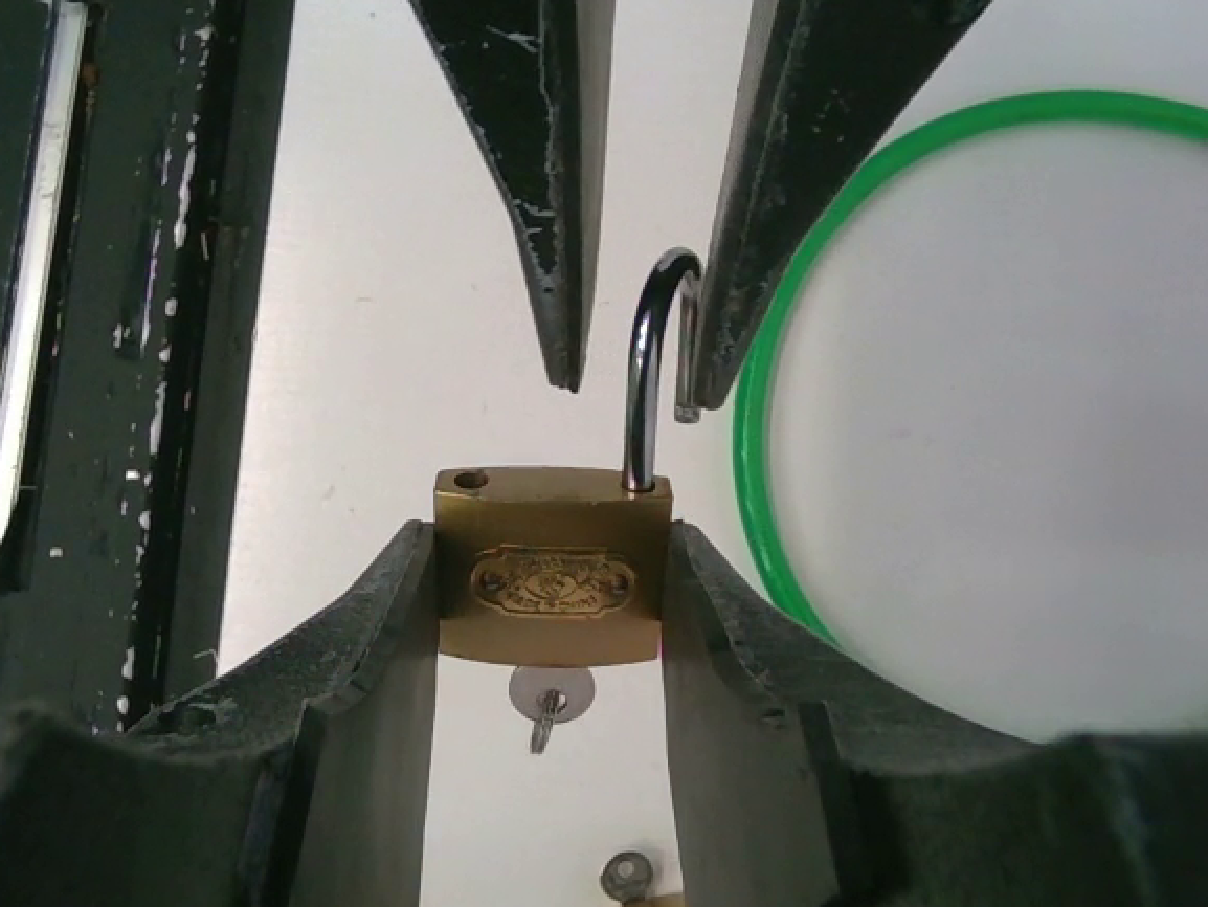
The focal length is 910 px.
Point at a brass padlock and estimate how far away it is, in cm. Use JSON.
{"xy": [549, 533], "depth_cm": 13.9}
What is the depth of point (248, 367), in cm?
34.7
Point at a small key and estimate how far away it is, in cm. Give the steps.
Location: (549, 690)
Edges: (521, 713), (593, 686)
Apparent size = √((593 − 521)² + (713 − 686)²) = 77 px
Physical size ≈ 1.4 cm
Distance = focal length × physical size ÷ apparent size = 910 × 1.4 ÷ 77 = 16.5 cm
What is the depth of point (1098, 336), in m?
0.371
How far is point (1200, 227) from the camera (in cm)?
38.0
